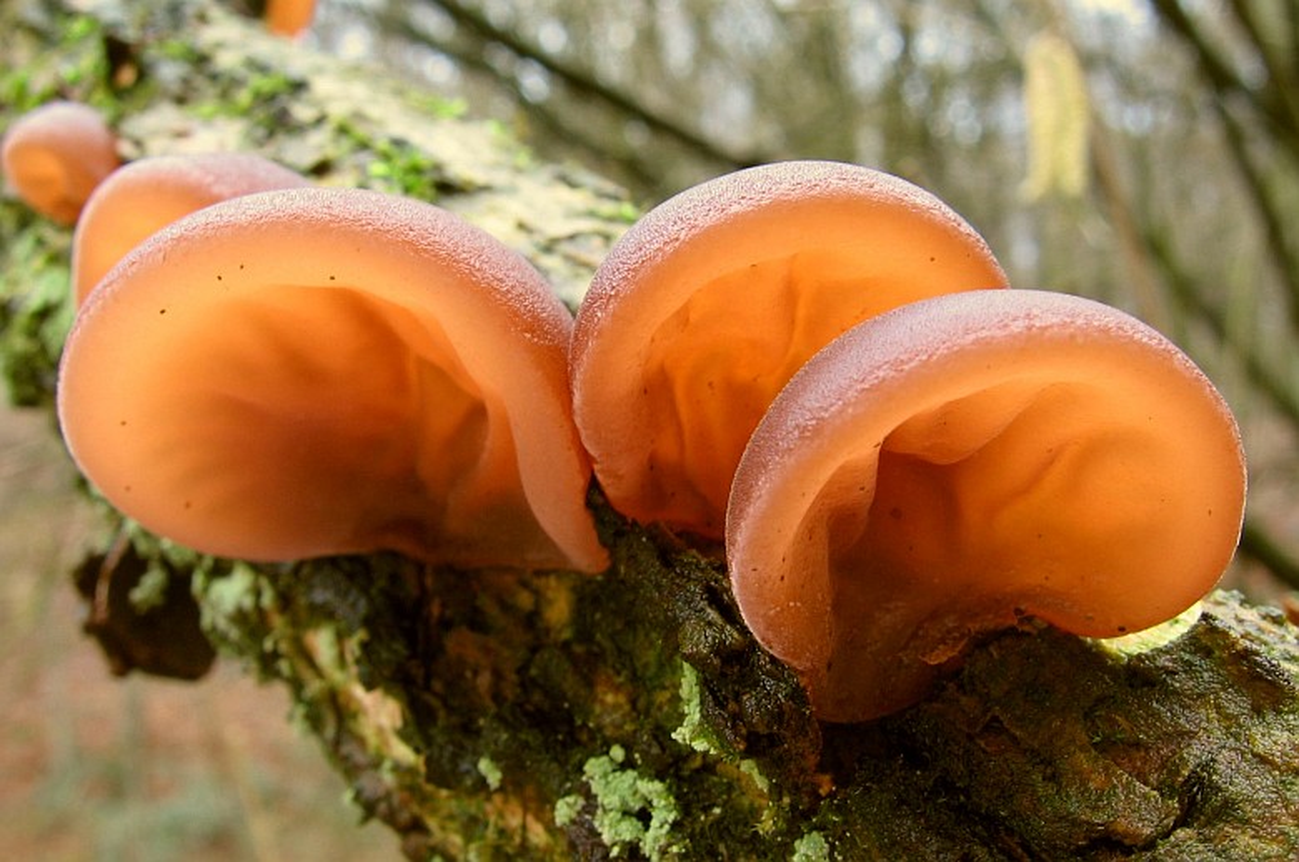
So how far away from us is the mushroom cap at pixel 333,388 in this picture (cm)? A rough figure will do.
approx. 13 cm
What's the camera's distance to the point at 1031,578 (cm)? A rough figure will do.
approx. 12 cm
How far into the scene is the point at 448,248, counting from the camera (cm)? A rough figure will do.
approx. 11 cm
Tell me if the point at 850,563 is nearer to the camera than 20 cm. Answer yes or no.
yes
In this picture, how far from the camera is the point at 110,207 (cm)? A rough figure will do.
approx. 14 cm
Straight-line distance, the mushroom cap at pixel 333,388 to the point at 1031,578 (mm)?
approx. 63 mm
